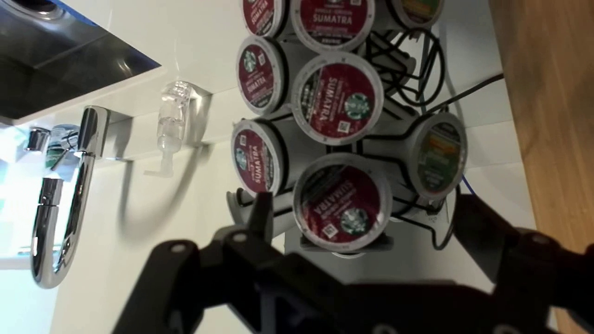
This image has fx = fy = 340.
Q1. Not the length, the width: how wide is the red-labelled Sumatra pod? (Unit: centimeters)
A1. 4.8

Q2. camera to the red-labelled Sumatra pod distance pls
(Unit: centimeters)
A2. 16.8

